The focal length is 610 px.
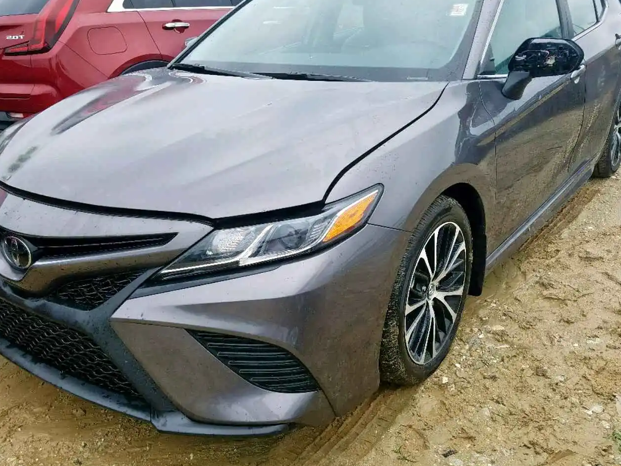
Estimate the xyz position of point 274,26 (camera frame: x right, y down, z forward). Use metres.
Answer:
(-0.18, -1.05, 3.10)

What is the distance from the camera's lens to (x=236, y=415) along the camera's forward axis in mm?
1779

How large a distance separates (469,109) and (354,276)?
3.10ft

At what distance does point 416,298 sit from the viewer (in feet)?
7.40

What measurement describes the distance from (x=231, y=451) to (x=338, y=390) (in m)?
0.54

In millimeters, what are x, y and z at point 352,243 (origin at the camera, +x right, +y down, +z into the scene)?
(123, 31, 1825)

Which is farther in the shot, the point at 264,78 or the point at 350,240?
the point at 264,78

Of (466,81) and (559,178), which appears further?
(559,178)

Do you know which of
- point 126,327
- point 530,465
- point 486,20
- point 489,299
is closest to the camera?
point 126,327

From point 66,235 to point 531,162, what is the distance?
2.10 m

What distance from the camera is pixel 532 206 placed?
3090 millimetres

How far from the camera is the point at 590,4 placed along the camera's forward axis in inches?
155

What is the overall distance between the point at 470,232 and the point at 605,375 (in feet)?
2.65

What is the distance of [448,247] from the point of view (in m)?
2.40

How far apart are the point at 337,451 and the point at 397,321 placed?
20.1 inches

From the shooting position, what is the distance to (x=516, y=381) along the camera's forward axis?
2528mm

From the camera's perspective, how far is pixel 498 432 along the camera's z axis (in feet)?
7.38

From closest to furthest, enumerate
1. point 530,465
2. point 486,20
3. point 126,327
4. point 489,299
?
point 126,327, point 530,465, point 486,20, point 489,299

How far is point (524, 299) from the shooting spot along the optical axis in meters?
3.14

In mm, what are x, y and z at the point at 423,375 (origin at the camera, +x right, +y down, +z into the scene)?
(438, 554, 2401)

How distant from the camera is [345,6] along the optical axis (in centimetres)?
297

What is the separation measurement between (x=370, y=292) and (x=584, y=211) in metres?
2.86

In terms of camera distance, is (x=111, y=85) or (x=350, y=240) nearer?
(x=350, y=240)
